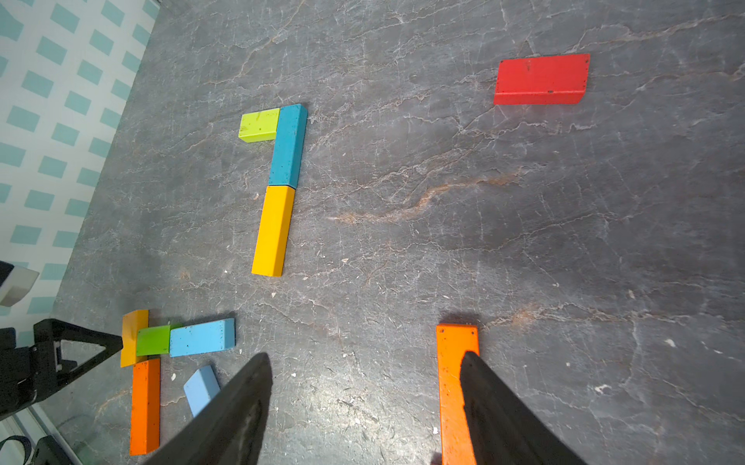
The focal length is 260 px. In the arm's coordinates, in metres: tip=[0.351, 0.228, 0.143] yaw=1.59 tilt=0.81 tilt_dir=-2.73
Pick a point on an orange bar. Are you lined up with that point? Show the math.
Orange bar: pixel (456, 336)
Spot straight below the gripper: (427, 335)
Error right in the picture ≈ 0.023 m
Error up in the picture ≈ 0.002 m
Picture right, in the arm's axes = (cos(yaw), sin(yaw)) = (cos(1.59), sin(1.59)) = (-0.019, 1.000)
Picture up, in the arm's axes = (-sin(yaw), cos(yaw)) = (-1.000, -0.019)
Move = error right × picture right + error up × picture up = 0.023 × (-0.019, 1.000) + 0.002 × (-1.000, -0.019) = (-0.002, 0.023) m
Target = tip + move = (0.351, 0.228) + (-0.002, 0.023) = (0.349, 0.251) m
Distance to move = √((-0.002)² + 0.023²) = 0.023 m
Lined up (within 0.02 m)? 0.023 ≥ 0.02, so no
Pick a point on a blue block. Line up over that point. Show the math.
Blue block: pixel (293, 115)
Spot straight below the gripper: (427, 335)
Error right in the picture ≈ -0.135 m
Error up in the picture ≈ 0.214 m
Picture right, in the arm's axes = (cos(yaw), sin(yaw)) = (cos(1.59), sin(1.59)) = (-0.019, 1.000)
Picture up, in the arm's axes = (-sin(yaw), cos(yaw)) = (-1.000, -0.019)
Move = error right × picture right + error up × picture up = -0.135 × (-0.019, 1.000) + 0.214 × (-1.000, -0.019) = (-0.211, -0.139) m
Target = tip + move = (0.351, 0.228) + (-0.211, -0.139) = (0.140, 0.089) m
Distance to move = √((-0.211)² + (-0.139)²) = 0.253 m
Lined up before the move (within 0.02 m)? 0.253 ≥ 0.02, so no
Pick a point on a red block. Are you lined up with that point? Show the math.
Red block: pixel (544, 80)
Spot straight below the gripper: (427, 335)
Error right in the picture ≈ 0.102 m
Error up in the picture ≈ 0.179 m
Picture right, in the arm's axes = (cos(yaw), sin(yaw)) = (cos(1.59), sin(1.59)) = (-0.019, 1.000)
Picture up, in the arm's axes = (-sin(yaw), cos(yaw)) = (-1.000, -0.019)
Move = error right × picture right + error up × picture up = 0.102 × (-0.019, 1.000) + 0.179 × (-1.000, -0.019) = (-0.181, 0.099) m
Target = tip + move = (0.351, 0.228) + (-0.181, 0.099) = (0.170, 0.327) m
Distance to move = √((-0.181)² + 0.099²) = 0.206 m
Lined up (within 0.02 m)? 0.206 ≥ 0.02, so no
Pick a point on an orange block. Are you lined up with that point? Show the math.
Orange block: pixel (146, 380)
Spot straight below the gripper: (427, 335)
Error right in the picture ≈ -0.331 m
Error up in the picture ≈ -0.063 m
Picture right, in the arm's axes = (cos(yaw), sin(yaw)) = (cos(1.59), sin(1.59)) = (-0.019, 1.000)
Picture up, in the arm's axes = (-sin(yaw), cos(yaw)) = (-1.000, -0.019)
Move = error right × picture right + error up × picture up = -0.331 × (-0.019, 1.000) + (-0.063) × (-1.000, -0.019) = (0.069, -0.330) m
Target = tip + move = (0.351, 0.228) + (0.069, -0.330) = (0.420, -0.102) m
Distance to move = √(0.069² + (-0.330)²) = 0.337 m
Lined up (within 0.02 m)? 0.337 ≥ 0.02, so no
